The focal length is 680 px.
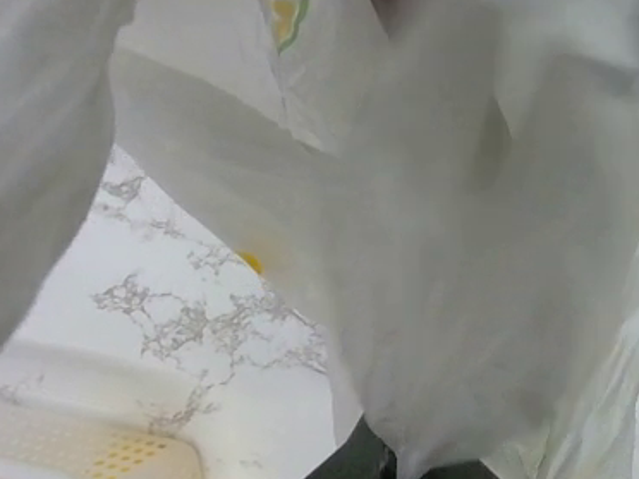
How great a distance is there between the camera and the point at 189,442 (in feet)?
1.72

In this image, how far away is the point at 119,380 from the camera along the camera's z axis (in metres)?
0.53

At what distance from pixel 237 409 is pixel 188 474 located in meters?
0.06

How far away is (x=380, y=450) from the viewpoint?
0.10 metres

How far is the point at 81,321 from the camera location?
20.45 inches

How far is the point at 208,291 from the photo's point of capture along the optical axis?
1.514 feet

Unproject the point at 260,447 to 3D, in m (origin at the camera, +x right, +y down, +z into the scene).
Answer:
(-0.044, 0.154, 0.496)

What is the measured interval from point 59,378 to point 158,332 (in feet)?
0.38

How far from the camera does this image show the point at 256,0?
267 millimetres

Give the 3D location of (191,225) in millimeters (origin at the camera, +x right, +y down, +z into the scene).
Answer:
(-80, -8, 448)

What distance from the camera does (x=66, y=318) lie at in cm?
52.4

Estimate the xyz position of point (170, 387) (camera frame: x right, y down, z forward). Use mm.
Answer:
(-109, 110, 508)

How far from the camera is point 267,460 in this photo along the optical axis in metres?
0.50

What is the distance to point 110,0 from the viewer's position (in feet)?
0.96

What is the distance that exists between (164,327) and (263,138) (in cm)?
24.9
